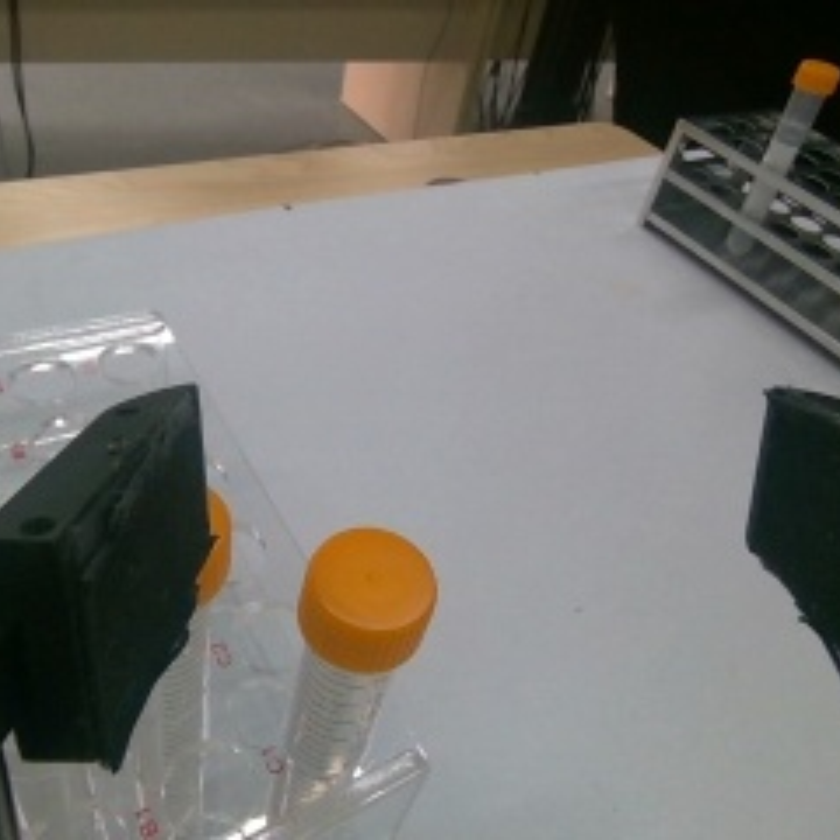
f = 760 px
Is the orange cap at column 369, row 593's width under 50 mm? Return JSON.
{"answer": true}

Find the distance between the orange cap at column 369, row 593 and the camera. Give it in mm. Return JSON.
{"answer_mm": 116}

